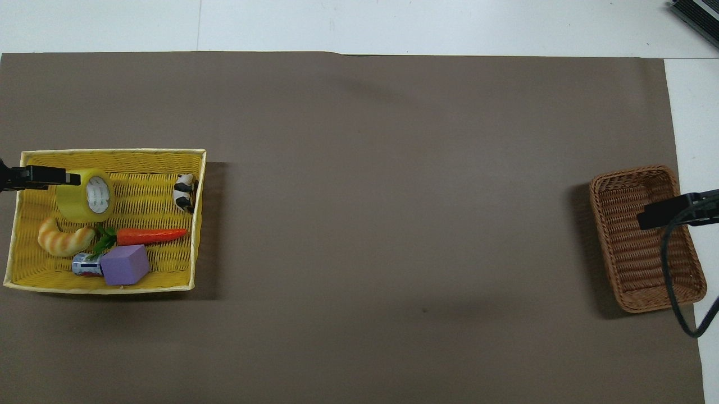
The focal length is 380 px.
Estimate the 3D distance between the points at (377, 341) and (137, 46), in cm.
89.8
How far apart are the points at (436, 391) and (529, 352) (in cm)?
22.2
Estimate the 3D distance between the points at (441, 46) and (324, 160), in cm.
40.2
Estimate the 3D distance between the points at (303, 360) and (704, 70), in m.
1.164
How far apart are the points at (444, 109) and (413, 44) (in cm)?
18.3
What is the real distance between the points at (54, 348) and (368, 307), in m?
0.679
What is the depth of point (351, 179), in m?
0.892
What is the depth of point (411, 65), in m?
0.926
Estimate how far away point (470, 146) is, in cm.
89.9
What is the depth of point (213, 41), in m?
0.931
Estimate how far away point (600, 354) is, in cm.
84.4
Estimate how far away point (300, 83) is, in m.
0.924
